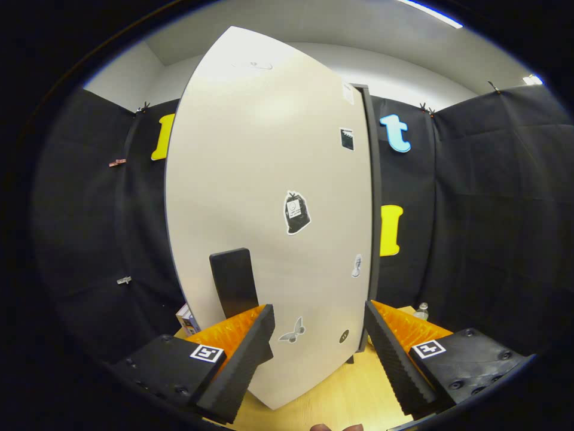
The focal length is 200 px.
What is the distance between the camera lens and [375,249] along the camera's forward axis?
1.153ft

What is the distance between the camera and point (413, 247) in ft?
3.054

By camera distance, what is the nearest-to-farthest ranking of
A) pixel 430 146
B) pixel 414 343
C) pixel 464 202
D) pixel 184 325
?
pixel 414 343, pixel 184 325, pixel 464 202, pixel 430 146

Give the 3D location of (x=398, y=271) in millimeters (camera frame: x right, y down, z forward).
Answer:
(624, 365, 940)

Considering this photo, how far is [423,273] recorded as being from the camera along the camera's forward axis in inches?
37.04

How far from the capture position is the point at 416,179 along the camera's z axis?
2.988 ft

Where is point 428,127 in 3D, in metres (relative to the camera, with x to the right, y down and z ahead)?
(0.876, -0.676, 0.899)

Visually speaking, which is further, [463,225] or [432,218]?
[432,218]

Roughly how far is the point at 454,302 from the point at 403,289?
1.163 feet

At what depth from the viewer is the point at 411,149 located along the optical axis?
902 mm

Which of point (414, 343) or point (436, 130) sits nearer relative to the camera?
point (414, 343)

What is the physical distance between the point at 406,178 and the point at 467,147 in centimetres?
44.6

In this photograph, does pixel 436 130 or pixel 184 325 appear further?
pixel 436 130

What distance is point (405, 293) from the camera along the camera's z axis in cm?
95.0

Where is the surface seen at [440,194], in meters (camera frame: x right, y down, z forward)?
(0.893, -0.154, 0.888)

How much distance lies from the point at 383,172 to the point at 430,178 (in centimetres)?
33.3

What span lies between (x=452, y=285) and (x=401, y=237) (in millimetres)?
476

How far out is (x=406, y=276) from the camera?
0.942 m

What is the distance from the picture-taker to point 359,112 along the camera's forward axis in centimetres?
32.7

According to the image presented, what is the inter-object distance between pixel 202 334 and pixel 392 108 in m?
1.339

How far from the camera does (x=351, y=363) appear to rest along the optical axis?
448mm

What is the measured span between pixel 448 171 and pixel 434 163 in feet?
0.381

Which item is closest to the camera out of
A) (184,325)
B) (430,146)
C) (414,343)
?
(414,343)
